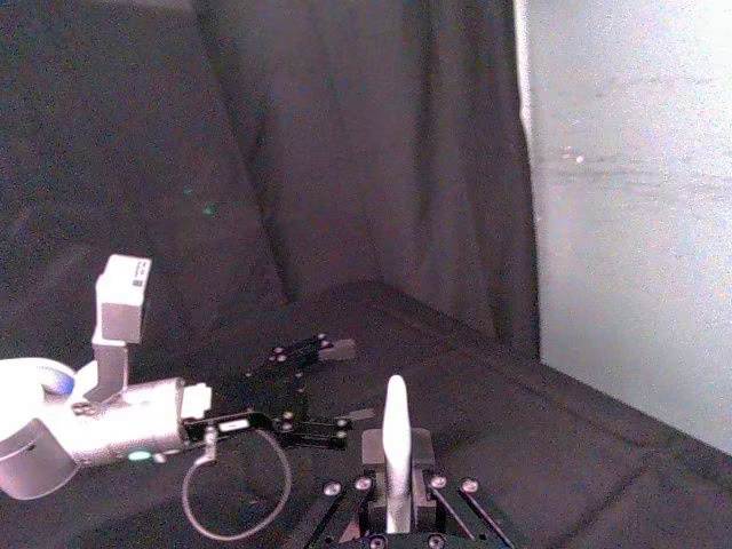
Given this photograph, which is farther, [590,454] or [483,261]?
[483,261]

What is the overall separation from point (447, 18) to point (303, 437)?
698 millimetres

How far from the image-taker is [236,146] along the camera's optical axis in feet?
2.405

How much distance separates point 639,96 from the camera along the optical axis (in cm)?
62.6

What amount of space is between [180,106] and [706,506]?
773 millimetres

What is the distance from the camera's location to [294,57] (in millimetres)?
719

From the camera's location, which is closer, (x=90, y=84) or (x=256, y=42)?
(x=90, y=84)

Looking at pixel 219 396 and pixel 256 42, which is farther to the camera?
pixel 256 42

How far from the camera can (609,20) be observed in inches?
24.77

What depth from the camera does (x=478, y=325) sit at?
37.04 inches

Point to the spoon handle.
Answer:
(395, 439)

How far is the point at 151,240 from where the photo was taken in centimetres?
73.3

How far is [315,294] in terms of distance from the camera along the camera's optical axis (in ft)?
2.864

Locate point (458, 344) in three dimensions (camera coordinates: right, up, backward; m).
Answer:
(0.125, -0.093, -0.605)

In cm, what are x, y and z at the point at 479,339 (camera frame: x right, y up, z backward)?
(15.4, -8.6, -60.4)

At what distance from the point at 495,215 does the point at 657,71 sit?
33.0cm

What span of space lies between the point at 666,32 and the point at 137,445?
0.754 meters

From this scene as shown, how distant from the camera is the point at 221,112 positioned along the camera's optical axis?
2.325ft
